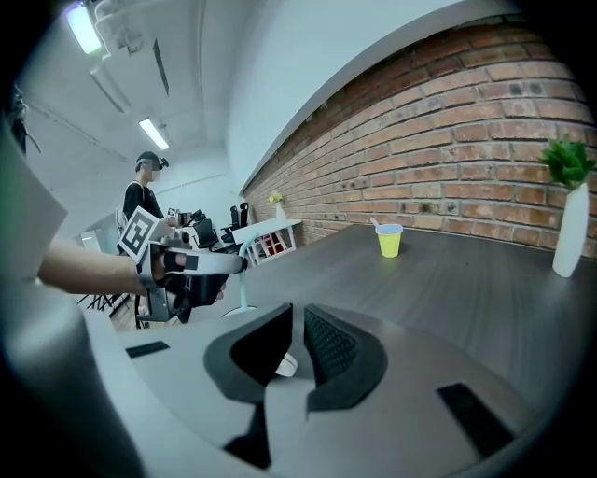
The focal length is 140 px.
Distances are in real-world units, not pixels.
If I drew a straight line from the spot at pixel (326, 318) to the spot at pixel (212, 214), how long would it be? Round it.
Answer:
446 centimeters.
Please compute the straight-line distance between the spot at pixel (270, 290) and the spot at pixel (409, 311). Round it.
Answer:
33 centimeters.
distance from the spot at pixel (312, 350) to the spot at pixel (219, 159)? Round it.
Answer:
478 centimeters.
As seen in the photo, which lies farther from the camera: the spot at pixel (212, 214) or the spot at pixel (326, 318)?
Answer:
The spot at pixel (212, 214).
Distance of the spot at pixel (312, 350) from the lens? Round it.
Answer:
9 centimeters.
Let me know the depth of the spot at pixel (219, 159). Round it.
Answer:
355 centimeters.
